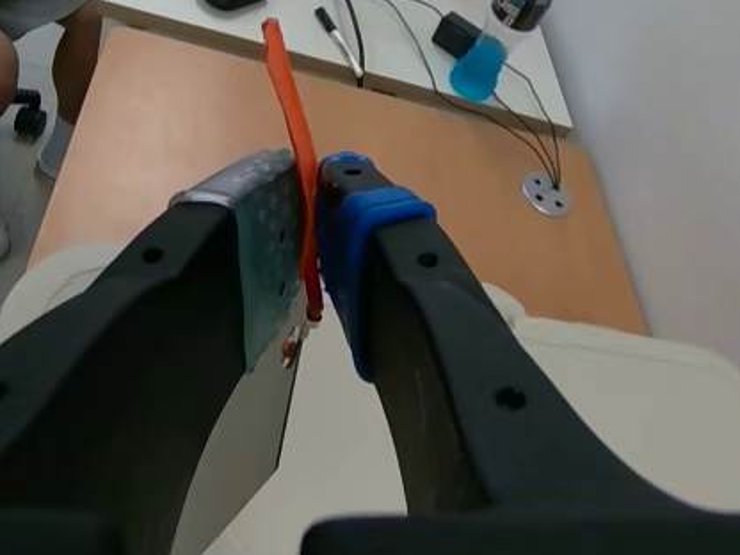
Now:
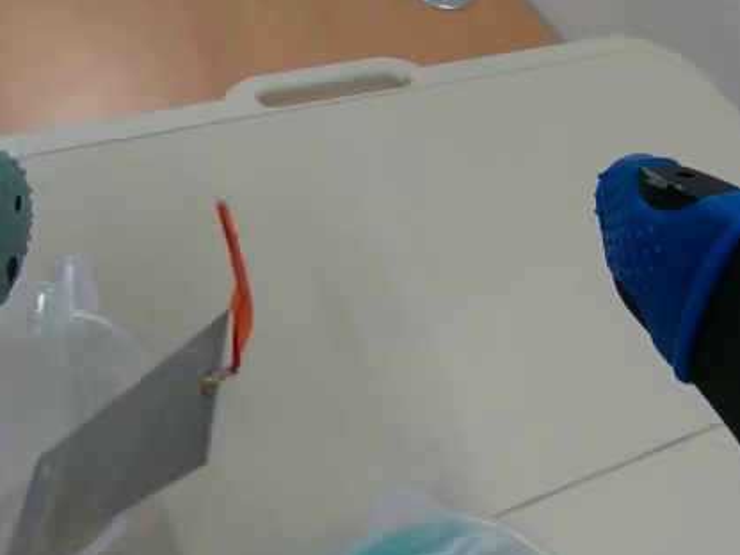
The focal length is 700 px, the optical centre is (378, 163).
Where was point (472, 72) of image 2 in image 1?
[569, 337]
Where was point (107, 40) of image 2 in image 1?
[239, 123]
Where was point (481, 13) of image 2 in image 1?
[571, 228]
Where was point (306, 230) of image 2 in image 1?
[384, 445]
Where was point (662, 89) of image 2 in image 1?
[731, 421]
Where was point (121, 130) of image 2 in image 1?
hidden
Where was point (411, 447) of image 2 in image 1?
out of view
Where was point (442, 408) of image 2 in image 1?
out of view
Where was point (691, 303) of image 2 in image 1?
on the gripper
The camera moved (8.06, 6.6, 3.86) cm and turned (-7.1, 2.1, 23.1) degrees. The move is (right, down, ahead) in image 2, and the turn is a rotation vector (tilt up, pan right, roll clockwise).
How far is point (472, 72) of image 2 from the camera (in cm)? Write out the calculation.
In image 1: (569, 337)
Lens distortion: small
Corrected for the turn = (569, 337) rotated by (7.1, -2.1, -23.1) degrees = (574, 167)
Parallax in x = 574 − 472 = 102 px
Pixels from centre = 574 − 378 = 196 px
Depth = (focal length × move right − pixels from centre × move ahead) ÷ parallax = (700 × 8.06 − 196 × 3.86) ÷ 102 = (5642 − 756.56) ÷ 102 = 4885.44 ÷ 102 = 47.9 cm
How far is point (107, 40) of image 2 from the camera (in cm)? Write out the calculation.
In image 1: (239, 123)
Lens distortion: small
Corrected for the turn = (239, 123) rotated by (7.1, -2.1, -23.1) degrees = (189, 101)
Parallax in x = 189 − 107 = 82 px
Pixels from centre = 189 − 378 = -189 px
Depth = (focal length × move right − pixels from centre × move ahead) ÷ parallax = (700 × 8.06 − (-189) × 3.86) ÷ 82 = (5642 − (-729.54)) ÷ 82 = 6371.54 ÷ 82 = 77.7 cm
